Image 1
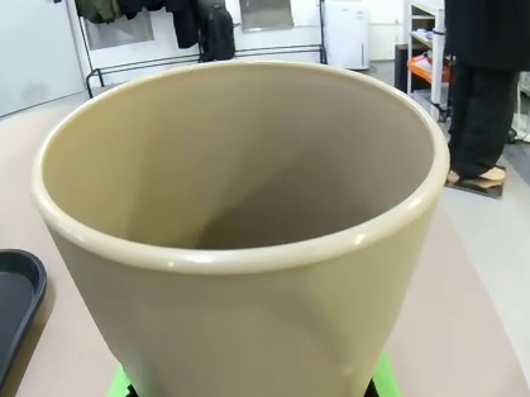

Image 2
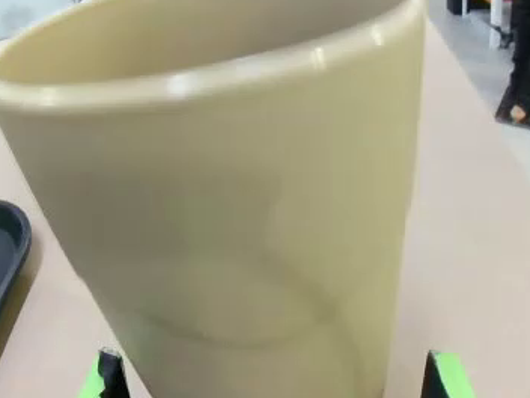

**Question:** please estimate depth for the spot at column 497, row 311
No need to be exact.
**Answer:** 0.2 meters

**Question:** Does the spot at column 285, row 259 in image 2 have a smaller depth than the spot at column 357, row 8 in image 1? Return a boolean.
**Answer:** true

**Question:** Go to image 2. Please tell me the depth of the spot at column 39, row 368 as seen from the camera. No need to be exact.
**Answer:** 0.2 meters

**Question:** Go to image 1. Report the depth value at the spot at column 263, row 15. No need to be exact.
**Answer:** 3.6 meters

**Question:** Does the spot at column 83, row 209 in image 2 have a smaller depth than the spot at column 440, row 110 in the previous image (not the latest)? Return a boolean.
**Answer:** true

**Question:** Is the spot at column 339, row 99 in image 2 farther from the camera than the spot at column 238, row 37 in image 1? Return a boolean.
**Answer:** false

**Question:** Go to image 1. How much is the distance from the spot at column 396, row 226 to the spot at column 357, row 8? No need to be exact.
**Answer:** 3.7 meters

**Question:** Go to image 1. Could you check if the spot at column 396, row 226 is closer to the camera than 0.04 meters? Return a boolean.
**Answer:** false

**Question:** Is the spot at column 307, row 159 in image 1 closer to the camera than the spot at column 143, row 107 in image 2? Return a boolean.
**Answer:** false

